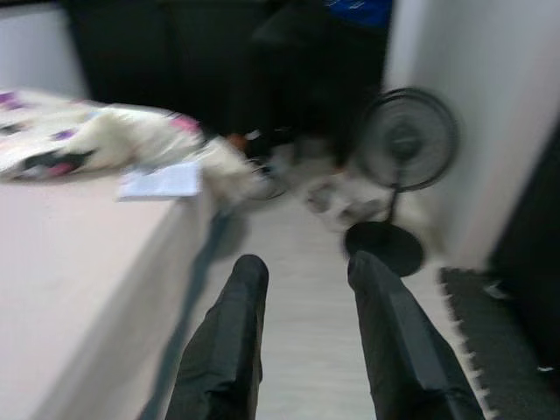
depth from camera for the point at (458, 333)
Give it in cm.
109.9
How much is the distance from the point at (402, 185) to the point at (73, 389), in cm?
101.8
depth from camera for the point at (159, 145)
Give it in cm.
97.3
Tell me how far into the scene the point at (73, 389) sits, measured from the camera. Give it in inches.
22.6
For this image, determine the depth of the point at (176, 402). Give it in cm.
7.6
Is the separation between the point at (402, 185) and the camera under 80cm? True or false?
false
